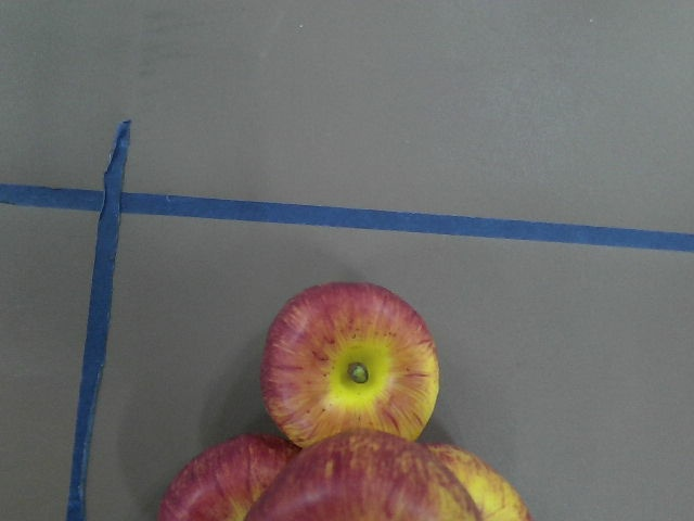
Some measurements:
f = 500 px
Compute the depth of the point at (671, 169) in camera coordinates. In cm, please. 26.3 cm
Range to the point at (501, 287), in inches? 9.8 in
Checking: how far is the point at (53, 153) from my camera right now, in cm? 23.5 cm
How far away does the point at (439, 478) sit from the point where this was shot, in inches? 5.7 in
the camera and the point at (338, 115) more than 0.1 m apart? yes
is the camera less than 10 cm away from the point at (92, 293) no
